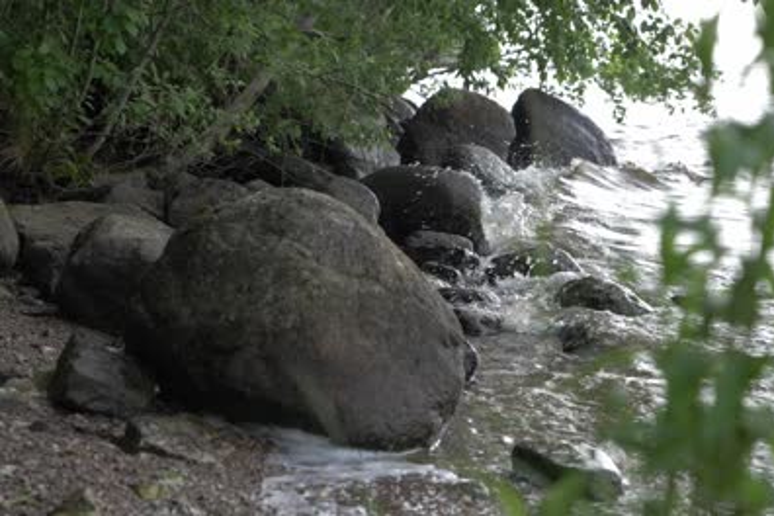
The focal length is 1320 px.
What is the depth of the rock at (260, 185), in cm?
1048.4
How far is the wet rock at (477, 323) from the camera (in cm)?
876.6
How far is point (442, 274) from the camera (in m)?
10.371
